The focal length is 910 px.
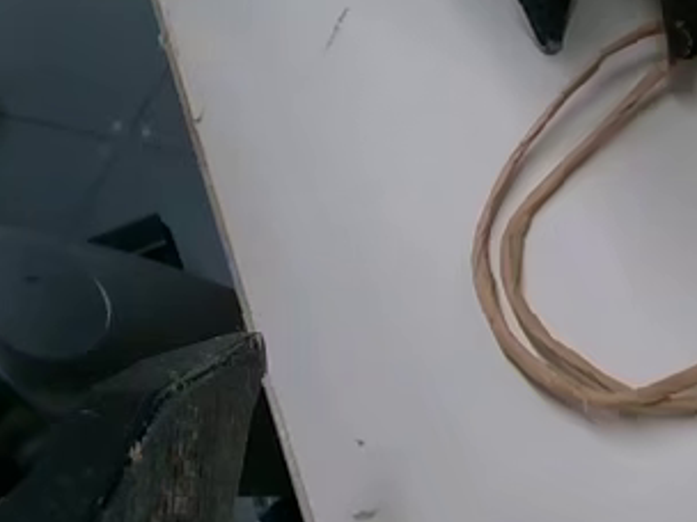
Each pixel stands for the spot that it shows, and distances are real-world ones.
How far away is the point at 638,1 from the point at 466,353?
0.358ft

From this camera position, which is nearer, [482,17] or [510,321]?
[510,321]

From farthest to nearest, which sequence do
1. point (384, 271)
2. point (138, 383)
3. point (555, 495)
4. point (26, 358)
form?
point (26, 358) > point (384, 271) > point (555, 495) > point (138, 383)

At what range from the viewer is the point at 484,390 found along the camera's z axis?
186mm

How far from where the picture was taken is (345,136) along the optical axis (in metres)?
0.23

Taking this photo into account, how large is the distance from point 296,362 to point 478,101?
3.14 inches

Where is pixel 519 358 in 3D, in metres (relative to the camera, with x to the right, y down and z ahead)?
(0.036, 0.020, 0.186)

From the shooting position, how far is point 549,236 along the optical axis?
20.2 cm

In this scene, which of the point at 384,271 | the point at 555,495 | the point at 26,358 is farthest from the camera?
the point at 26,358

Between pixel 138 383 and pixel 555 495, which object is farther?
pixel 555 495

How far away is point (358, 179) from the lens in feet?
0.72

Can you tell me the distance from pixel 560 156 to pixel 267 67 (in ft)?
0.27

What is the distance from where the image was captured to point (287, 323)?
205 mm

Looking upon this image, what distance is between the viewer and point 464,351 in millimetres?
192

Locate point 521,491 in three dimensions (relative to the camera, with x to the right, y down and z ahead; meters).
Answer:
(0.034, 0.045, 0.174)

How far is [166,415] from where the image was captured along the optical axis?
0.08 metres

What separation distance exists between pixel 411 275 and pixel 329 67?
6.8cm

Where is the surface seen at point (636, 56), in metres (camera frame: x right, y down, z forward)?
(0.073, -0.052, 0.223)

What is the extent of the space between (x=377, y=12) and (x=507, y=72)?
0.139 ft

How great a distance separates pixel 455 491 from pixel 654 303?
0.06 metres

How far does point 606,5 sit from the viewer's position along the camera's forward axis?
232 mm

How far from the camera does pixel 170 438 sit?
0.263 feet

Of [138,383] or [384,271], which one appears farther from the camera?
[384,271]
